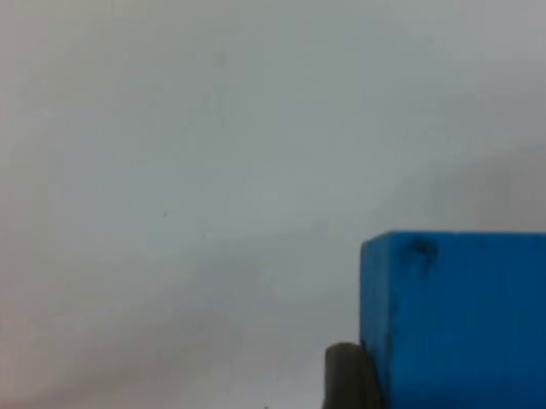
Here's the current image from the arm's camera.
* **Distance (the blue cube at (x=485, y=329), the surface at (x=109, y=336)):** 16cm
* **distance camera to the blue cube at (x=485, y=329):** 10cm
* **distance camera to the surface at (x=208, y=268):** 24cm
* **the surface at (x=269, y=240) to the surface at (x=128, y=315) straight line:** 6cm
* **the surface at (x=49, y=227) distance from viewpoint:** 24cm
